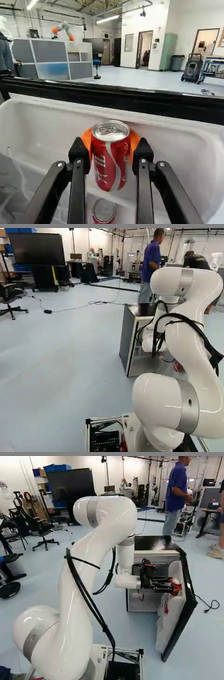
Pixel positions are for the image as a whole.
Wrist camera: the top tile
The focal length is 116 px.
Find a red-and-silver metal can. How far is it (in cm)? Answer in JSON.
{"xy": [110, 161], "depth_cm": 15.7}
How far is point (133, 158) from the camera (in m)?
0.137
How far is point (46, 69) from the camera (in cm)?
319.1
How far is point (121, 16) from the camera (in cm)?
720.2
